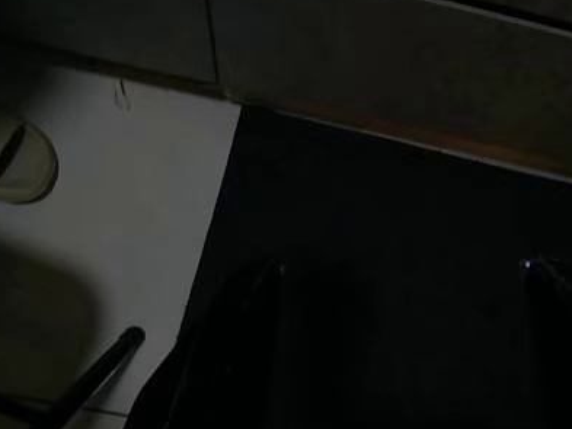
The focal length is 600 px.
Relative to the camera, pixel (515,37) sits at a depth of 20.7 inches.
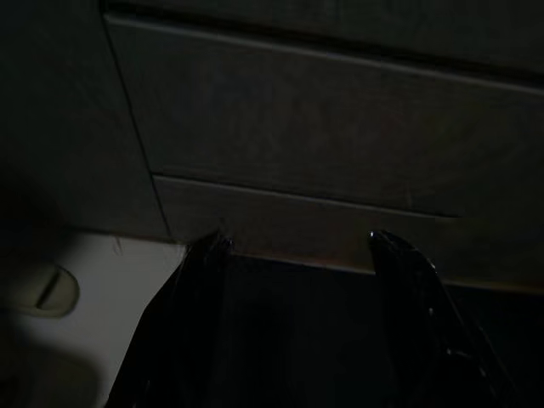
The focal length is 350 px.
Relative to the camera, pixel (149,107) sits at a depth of 16.7 inches.
